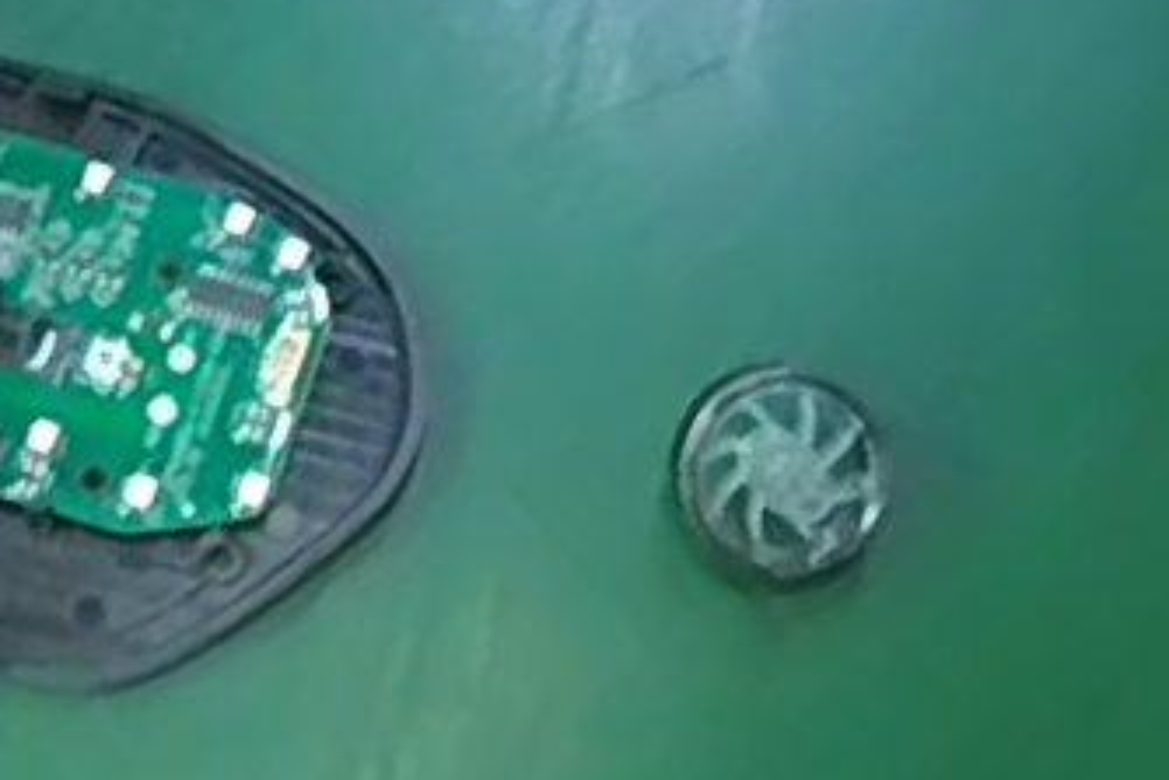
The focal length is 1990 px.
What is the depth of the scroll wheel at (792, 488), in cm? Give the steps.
Endpoints: (778, 364), (779, 585)
Real span ~ 2.7 cm
Span in the image = sqrt((779 - 778)**2 + (585 - 364)**2) = 221 px
Depth = focal length * real span / span in the image = 1990 * 2.7 / 221 = 24.3 cm
